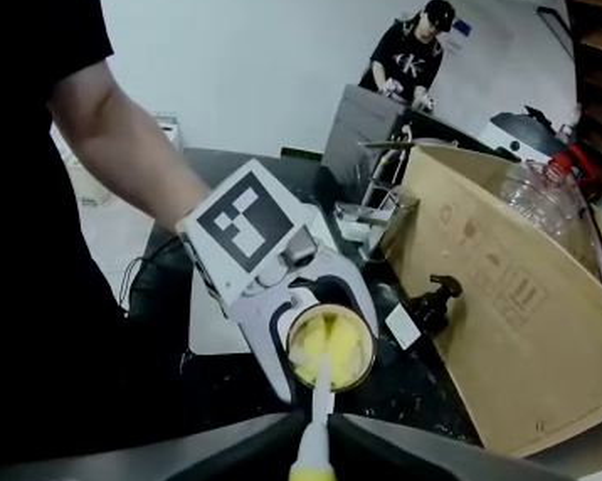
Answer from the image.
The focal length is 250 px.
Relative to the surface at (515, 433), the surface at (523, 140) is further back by seven hundred twelve millimetres.
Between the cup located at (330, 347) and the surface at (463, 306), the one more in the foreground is the cup located at (330, 347).
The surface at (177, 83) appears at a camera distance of one thousand eight hundred seventy-nine millimetres.
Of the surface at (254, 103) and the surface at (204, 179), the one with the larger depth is the surface at (254, 103).
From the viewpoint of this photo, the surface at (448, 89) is two thousand two hundred fourteen millimetres away.
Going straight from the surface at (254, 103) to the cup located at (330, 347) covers two thousand three hundred twenty-four millimetres.
